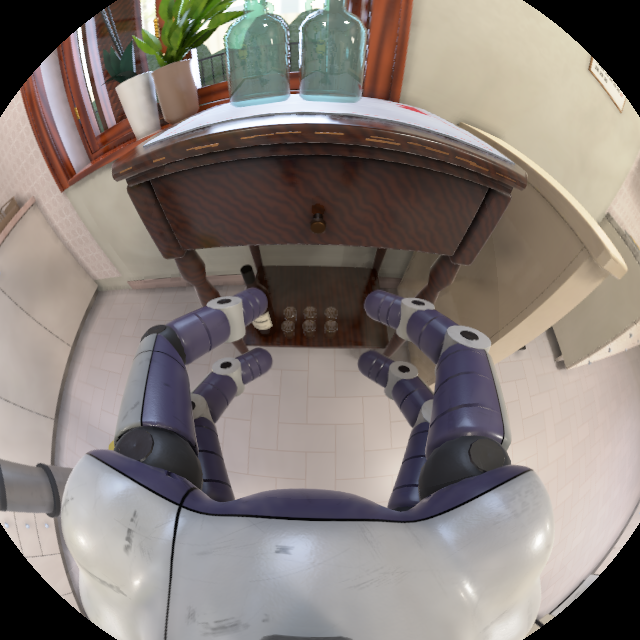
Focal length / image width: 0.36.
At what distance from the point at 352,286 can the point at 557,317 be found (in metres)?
0.702

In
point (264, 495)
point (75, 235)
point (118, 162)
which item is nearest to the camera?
point (264, 495)

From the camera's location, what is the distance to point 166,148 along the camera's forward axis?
149 millimetres

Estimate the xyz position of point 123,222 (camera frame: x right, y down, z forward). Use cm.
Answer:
(-90.2, -44.8, 70.4)

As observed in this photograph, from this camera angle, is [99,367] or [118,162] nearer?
[118,162]

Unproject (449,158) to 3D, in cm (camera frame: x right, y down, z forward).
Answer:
(13.0, -16.2, 16.3)

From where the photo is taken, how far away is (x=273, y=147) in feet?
0.579

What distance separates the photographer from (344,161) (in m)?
0.207

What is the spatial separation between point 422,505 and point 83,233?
1.526 meters

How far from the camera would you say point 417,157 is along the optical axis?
0.584 feet

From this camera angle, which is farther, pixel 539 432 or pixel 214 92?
pixel 539 432

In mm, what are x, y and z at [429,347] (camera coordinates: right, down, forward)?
(65, 16, 125)

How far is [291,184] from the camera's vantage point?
23.3cm

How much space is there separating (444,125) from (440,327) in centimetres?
36.2

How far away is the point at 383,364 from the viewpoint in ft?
0.626

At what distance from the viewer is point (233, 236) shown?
0.982ft

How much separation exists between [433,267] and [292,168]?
0.317m

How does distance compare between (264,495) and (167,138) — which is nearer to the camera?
(264,495)

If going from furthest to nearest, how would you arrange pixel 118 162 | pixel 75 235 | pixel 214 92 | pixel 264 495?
pixel 75 235
pixel 214 92
pixel 118 162
pixel 264 495

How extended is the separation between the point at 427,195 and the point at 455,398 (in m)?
0.262

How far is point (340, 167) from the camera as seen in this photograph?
0.213 meters

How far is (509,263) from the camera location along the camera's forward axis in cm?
37.0

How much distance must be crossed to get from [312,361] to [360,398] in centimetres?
25.0
